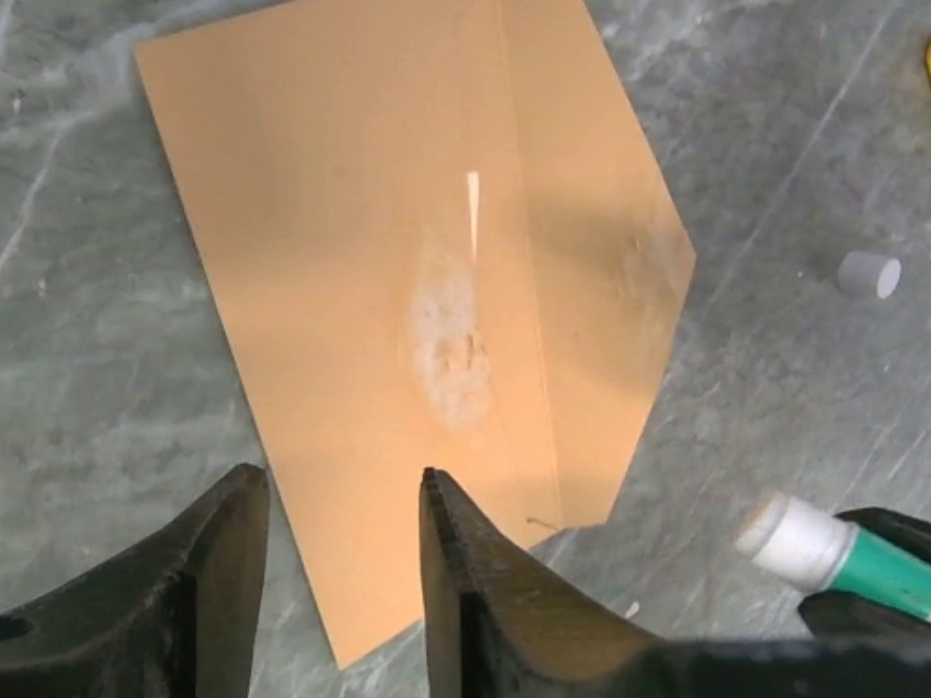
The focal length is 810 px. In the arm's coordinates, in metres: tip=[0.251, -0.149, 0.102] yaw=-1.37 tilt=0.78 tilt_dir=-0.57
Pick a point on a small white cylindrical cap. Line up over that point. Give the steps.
Small white cylindrical cap: at (797, 540)
Going straight down, the gripper lands at: (162, 348)
Error right in the image ≈ 0.087 m
Error up in the image ≈ -0.020 m
Image right, in the arm's axes = (cos(yaw), sin(yaw)) = (cos(-1.37), sin(-1.37)) = (0.199, -0.980)
Image up, in the arm's axes = (-sin(yaw), cos(yaw)) = (0.980, 0.199)
Move = error right × image right + error up × image up = 0.087 × (0.199, -0.980) + (-0.020) × (0.980, 0.199) = (-0.002, -0.089) m
Target = tip + move = (0.251, -0.149) + (-0.002, -0.089) = (0.249, -0.238) m
Distance to move = √((-0.002)² + (-0.089)²) = 0.089 m
Lined up to begin with (within 0.02 m)? 0.089 ≥ 0.02, so no
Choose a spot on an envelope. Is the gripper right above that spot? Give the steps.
Envelope: at (440, 237)
Going straight down, the gripper lands at: (162, 348)
Error right in the image ≈ 0.090 m
Error up in the image ≈ 0.023 m
Image right, in the arm's axes = (cos(yaw), sin(yaw)) = (cos(-1.37), sin(-1.37)) = (0.199, -0.980)
Image up, in the arm's axes = (-sin(yaw), cos(yaw)) = (0.980, 0.199)
Move = error right × image right + error up × image up = 0.090 × (0.199, -0.980) + 0.023 × (0.980, 0.199) = (0.040, -0.084) m
Target = tip + move = (0.251, -0.149) + (0.040, -0.084) = (0.291, -0.233) m
Distance to move = √(0.040² + (-0.084)²) = 0.093 m
Lined up (within 0.02 m)? 0.093 ≥ 0.02, so no
